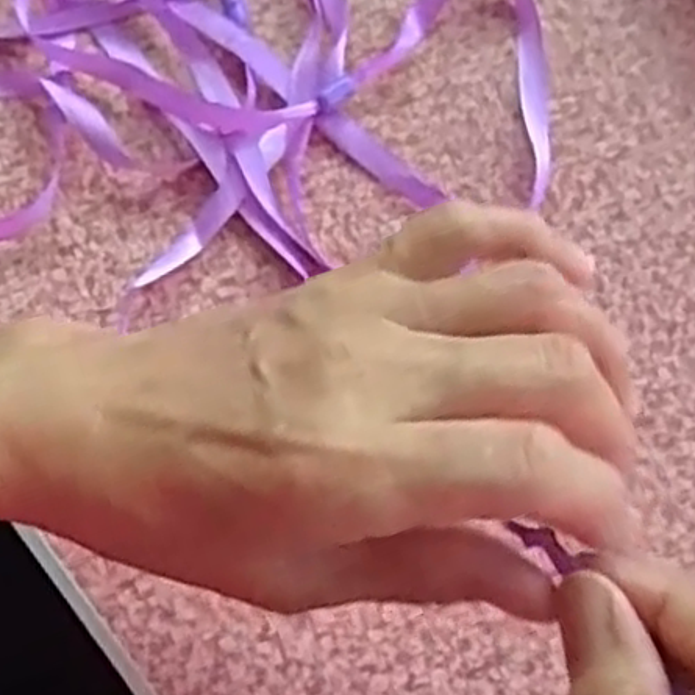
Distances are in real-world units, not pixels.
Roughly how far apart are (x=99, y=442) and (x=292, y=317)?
53mm

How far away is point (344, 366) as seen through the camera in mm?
229

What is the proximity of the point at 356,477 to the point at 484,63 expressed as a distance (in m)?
0.222

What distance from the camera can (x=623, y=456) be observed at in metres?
0.244

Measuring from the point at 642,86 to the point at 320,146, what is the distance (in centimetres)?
12.3

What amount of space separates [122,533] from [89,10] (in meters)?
0.228

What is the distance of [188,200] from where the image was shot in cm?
37.1

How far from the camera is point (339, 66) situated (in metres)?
0.379

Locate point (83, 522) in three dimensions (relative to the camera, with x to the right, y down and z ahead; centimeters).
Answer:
(-6.2, 4.1, 25.3)

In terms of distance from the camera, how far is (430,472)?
21.6 centimetres

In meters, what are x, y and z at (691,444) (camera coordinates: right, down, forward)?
(0.116, 0.033, 0.342)

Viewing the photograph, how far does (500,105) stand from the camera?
38.2 centimetres

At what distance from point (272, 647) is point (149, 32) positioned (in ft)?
0.746

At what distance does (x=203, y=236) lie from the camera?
365 millimetres

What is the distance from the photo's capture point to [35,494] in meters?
0.255

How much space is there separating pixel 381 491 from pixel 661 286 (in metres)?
0.183

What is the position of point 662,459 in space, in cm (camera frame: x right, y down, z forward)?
(10.6, 3.8, 34.1)

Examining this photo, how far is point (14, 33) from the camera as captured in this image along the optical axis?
39.2 cm
